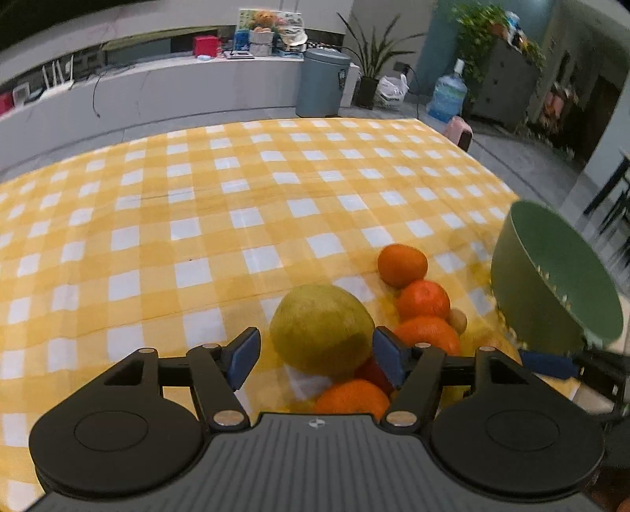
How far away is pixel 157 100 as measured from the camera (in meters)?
1.19

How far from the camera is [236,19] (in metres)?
1.23

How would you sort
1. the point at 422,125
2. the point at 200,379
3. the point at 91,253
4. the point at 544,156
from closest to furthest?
the point at 200,379, the point at 91,253, the point at 422,125, the point at 544,156

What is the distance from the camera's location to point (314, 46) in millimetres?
1528

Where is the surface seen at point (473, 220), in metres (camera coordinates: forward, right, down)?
(0.366, 0.219, -0.060)

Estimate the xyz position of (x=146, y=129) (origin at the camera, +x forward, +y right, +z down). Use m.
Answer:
(1.226, -0.887, -0.695)

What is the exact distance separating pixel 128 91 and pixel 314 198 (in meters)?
1.43

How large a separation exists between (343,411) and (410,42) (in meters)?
2.57

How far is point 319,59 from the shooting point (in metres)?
1.25

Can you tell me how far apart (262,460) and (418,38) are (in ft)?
8.73

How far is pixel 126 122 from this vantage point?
1.18 metres

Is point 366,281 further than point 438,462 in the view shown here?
Yes

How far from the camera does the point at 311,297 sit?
17.0cm

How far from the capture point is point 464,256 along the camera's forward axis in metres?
0.31

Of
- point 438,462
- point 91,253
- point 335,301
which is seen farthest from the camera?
point 91,253

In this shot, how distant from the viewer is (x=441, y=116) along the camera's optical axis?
82.02 inches

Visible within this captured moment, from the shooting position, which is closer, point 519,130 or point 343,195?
point 343,195

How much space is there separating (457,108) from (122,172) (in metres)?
2.52

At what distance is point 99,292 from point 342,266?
0.721 ft

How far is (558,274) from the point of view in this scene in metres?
0.30

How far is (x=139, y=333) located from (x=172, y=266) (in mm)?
68

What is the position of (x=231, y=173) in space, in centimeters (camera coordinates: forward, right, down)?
(33.7, -10.5, -11.0)

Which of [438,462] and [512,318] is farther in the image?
[512,318]
